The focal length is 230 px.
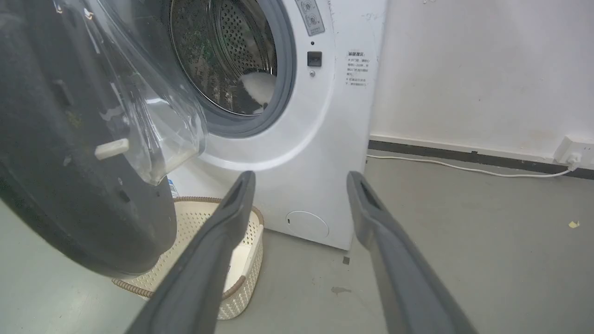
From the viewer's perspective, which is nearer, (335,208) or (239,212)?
(239,212)

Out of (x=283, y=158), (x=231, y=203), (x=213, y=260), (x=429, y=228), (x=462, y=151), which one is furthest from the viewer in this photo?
(x=462, y=151)

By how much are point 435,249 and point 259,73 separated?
699 mm

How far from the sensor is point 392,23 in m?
0.687

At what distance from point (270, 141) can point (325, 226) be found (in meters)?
0.246

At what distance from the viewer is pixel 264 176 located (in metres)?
0.515

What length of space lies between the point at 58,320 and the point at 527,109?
4.760 ft

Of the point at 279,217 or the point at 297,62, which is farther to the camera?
the point at 279,217

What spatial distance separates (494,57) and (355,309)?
32.24 inches

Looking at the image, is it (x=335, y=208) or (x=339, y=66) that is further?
(x=335, y=208)

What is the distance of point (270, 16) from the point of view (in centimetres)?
32.1

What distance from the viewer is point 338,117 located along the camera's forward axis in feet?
1.217

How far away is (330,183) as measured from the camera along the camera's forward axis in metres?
0.462

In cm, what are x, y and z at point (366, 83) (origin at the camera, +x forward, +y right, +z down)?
(32.6, 10.3, -11.8)

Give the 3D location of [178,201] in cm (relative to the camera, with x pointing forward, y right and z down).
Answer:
(58.3, -30.2, 9.3)

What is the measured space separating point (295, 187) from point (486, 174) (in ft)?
2.522

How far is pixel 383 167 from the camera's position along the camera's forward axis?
89.2 centimetres

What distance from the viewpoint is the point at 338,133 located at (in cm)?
38.8

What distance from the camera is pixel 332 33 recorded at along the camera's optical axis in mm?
316

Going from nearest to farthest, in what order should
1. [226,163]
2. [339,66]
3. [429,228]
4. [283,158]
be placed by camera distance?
[339,66]
[283,158]
[226,163]
[429,228]

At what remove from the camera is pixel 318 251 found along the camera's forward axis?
24.46 inches

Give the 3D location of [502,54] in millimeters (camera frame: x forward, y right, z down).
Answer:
(645, 620, -333)

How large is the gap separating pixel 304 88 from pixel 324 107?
0.048 meters
